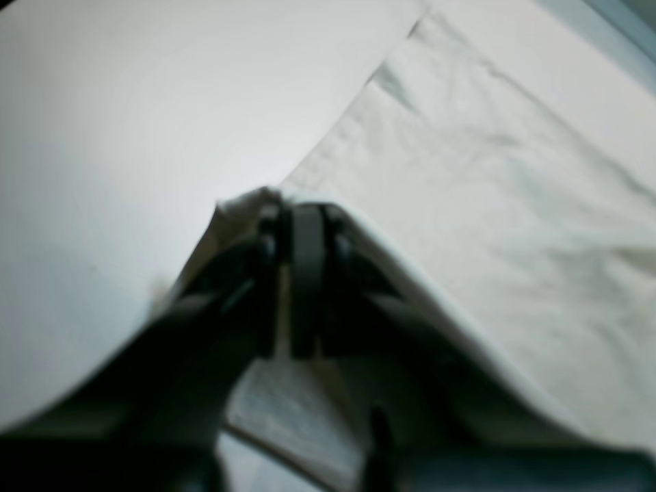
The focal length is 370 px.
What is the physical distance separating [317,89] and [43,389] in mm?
240

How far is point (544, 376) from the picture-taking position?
24.6 cm

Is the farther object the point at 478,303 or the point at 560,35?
the point at 560,35

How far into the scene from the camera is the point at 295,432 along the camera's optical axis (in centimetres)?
18.6

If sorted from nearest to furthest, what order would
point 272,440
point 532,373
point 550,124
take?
point 272,440
point 532,373
point 550,124

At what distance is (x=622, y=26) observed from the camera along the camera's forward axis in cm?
42.6

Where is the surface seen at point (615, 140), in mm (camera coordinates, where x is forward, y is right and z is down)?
(352, 252, -93)

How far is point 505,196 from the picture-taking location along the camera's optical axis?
283mm

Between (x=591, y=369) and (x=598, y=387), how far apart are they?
1.2 centimetres

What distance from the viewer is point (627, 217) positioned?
31.8 cm

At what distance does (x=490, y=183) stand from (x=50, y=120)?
11.41 inches

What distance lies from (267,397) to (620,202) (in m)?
0.320

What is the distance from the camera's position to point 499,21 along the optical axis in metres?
0.358

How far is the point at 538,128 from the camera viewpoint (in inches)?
12.69

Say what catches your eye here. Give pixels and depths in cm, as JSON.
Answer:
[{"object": "shirt", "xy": [531, 204], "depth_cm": 28.8}, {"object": "table", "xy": [51, 170], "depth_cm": 18.9}]

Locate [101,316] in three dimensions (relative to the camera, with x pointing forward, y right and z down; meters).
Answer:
(0.173, -0.112, 0.035)

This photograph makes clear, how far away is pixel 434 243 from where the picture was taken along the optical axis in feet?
0.819

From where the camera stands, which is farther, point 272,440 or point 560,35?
point 560,35
